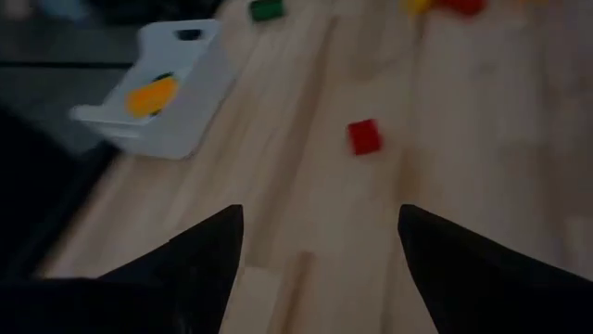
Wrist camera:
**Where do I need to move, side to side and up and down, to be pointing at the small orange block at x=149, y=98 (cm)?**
20.7 to the left; 0.9 up

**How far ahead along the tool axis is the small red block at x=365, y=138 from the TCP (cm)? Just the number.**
22.3

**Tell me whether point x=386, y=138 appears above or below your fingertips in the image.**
above

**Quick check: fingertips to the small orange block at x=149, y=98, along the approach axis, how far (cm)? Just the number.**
30.3

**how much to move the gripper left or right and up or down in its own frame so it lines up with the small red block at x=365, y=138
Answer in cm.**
6.2 to the right; 2.5 down

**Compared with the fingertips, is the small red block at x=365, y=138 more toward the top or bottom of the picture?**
top

